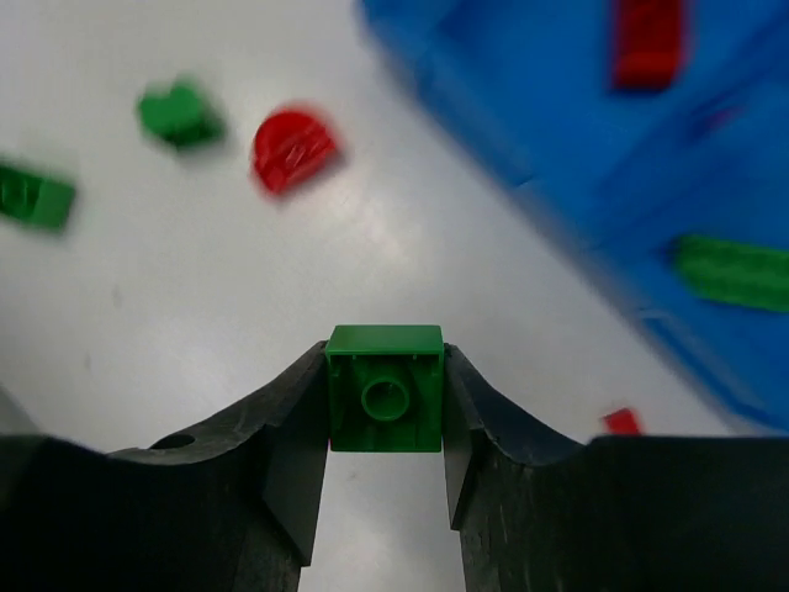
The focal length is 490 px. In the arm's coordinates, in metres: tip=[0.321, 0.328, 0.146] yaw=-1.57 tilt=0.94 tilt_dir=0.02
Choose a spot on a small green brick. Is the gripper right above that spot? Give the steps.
Small green brick: at (37, 200)
Going straight down, the gripper lands at: (386, 354)
Offset right in the image ≈ -0.193 m
Offset up in the image ≈ 0.074 m
Image right, in the arm's axes = (cos(yaw), sin(yaw)) = (cos(-1.57), sin(-1.57)) = (0.001, -1.000)
Image up, in the arm's axes = (-sin(yaw), cos(yaw)) = (1.000, 0.001)
Move = offset right × image right + offset up × image up = -0.193 × (0.001, -1.000) + 0.074 × (1.000, 0.001) = (0.074, 0.193) m
New position = tip + move = (0.321, 0.328) + (0.074, 0.193) = (0.395, 0.521) m
Distance to move = √(0.074² + 0.193²) = 0.207 m
Lined up (within 0.02 m)? 0.207 ≥ 0.02, so no
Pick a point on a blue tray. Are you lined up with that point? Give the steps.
Blue tray: at (634, 169)
Going straight down, the gripper lands at: (386, 354)
Offset right in the image ≈ 0.126 m
Offset up in the image ≈ 0.094 m
Image right, in the arm's axes = (cos(yaw), sin(yaw)) = (cos(-1.57), sin(-1.57)) = (0.001, -1.000)
Image up, in the arm's axes = (-sin(yaw), cos(yaw)) = (1.000, 0.001)
Move = offset right × image right + offset up × image up = 0.126 × (0.001, -1.000) + 0.094 × (1.000, 0.001) = (0.094, -0.126) m
New position = tip + move = (0.321, 0.328) + (0.094, -0.126) = (0.415, 0.202) m
Distance to move = √(0.094² + (-0.126)²) = 0.157 m
Lined up (within 0.02 m)? 0.157 ≥ 0.02, so no
